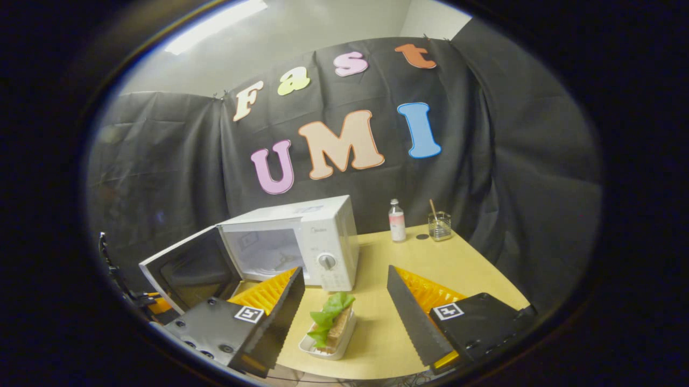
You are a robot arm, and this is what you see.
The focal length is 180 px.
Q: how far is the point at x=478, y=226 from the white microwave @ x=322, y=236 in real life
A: 0.841 m
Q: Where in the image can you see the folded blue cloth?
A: No folded blue cloth in view, so I can't say.
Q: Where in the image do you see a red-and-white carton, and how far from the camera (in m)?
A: The camera can't see the red-and-white carton from here.
